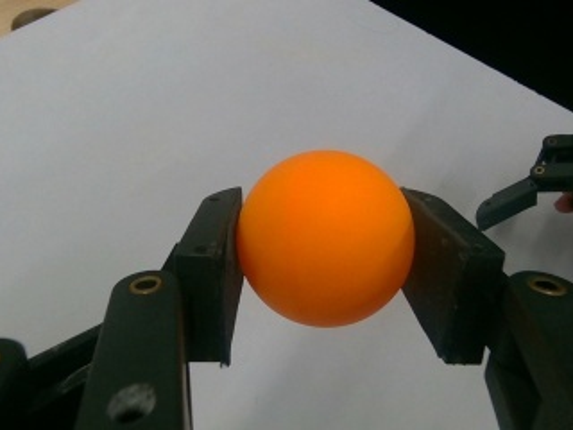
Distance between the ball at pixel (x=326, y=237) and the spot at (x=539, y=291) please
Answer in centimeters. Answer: 4.0 centimeters.
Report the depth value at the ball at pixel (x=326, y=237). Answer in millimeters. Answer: 82 millimeters.
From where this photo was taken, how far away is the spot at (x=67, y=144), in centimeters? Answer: 25.3 centimeters.
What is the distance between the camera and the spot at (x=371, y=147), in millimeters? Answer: 307 millimeters.
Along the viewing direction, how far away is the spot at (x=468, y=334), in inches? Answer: 3.1 inches.
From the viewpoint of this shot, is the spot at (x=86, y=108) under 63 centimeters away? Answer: Yes.
